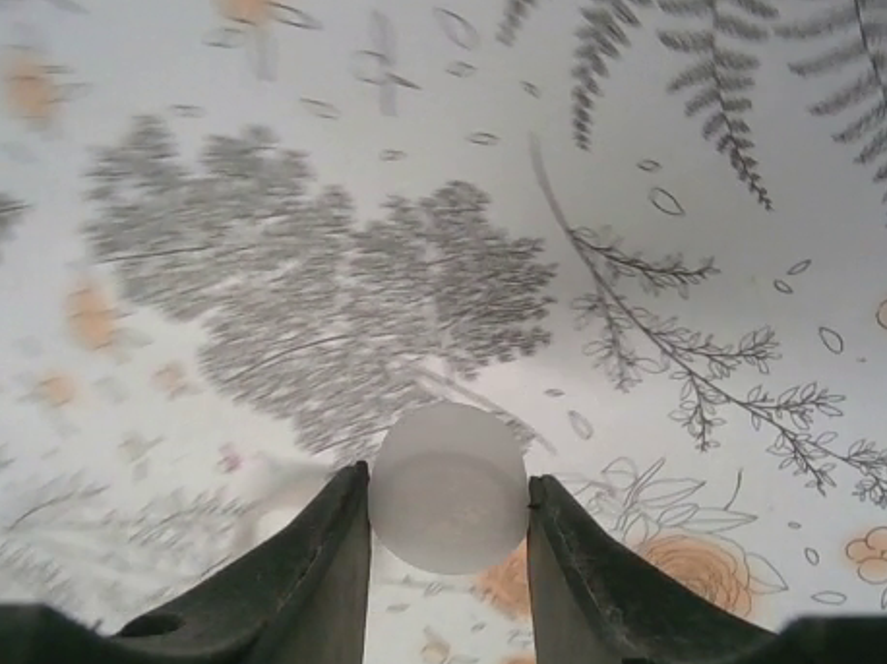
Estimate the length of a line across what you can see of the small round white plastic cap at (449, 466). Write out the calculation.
Actual size ≈ 3.3 cm
Edges: (449, 403), (449, 573)
Apparent size = 573 - 403 = 170 px
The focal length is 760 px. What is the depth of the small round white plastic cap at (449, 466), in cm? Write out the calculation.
Depth = focal length × actual size / apparent size = 760 × 3.3 / 170 = 14.8 cm
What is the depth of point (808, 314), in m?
0.178
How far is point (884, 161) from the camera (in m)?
0.162
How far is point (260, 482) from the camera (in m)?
0.220
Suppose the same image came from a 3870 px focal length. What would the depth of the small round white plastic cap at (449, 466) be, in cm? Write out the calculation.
Depth = focal length × actual size / apparent size = 3870 × 3.3 / 170 = 75.1 cm
